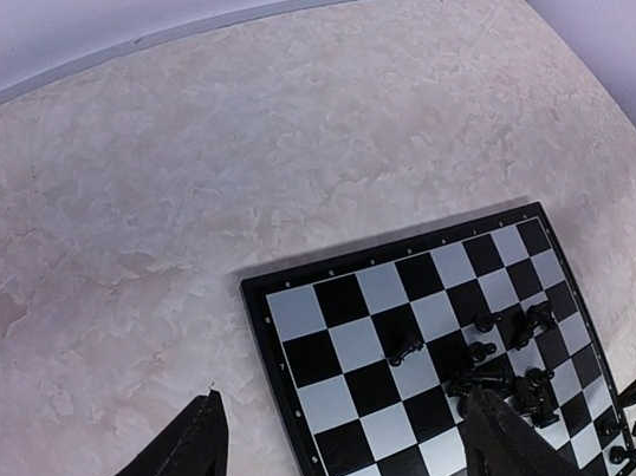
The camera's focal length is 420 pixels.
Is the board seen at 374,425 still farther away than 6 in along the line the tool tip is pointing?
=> nope
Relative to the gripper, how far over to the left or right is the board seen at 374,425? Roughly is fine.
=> 0.02 m to the right
